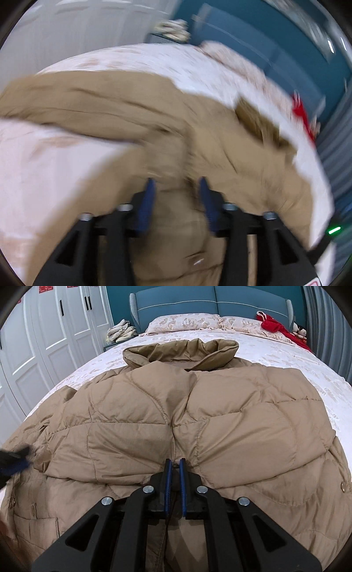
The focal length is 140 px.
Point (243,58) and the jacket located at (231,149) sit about 1290 millimetres from each other.
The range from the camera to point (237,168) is 196 millimetres.
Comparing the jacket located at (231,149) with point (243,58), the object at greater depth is point (243,58).
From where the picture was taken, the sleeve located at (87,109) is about 160 millimetres away.
